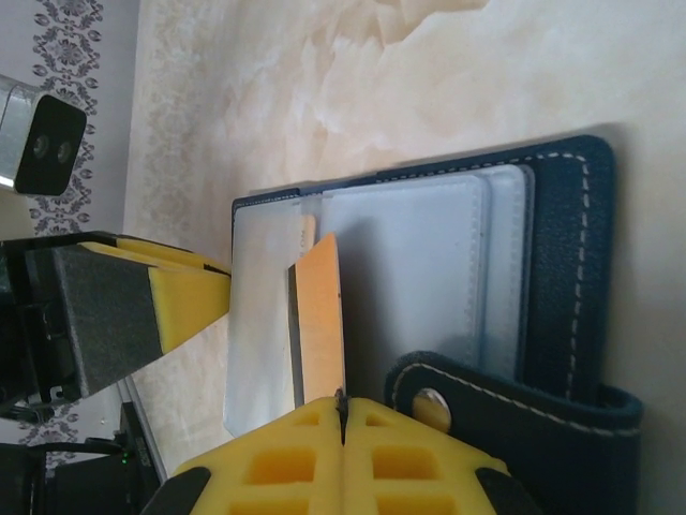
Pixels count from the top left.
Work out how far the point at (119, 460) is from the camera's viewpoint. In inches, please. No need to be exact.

14 inches

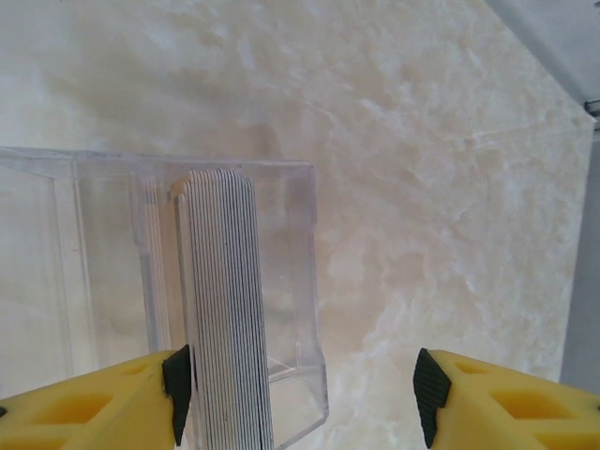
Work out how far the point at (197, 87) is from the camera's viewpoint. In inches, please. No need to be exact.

6 inches

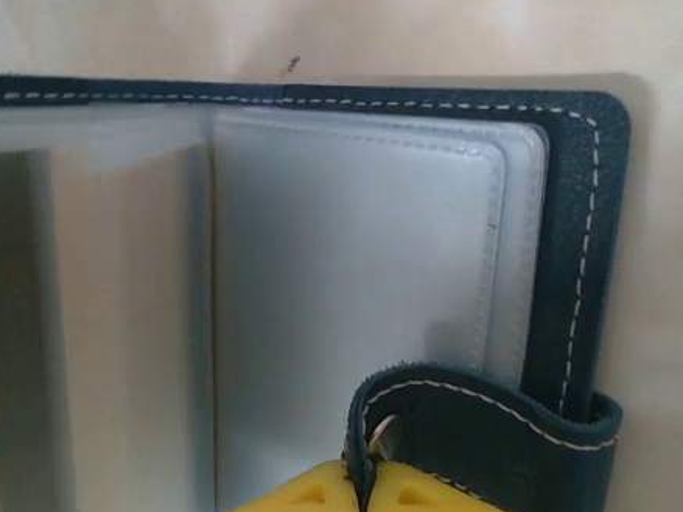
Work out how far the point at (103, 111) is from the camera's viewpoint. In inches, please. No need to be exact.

4 inches

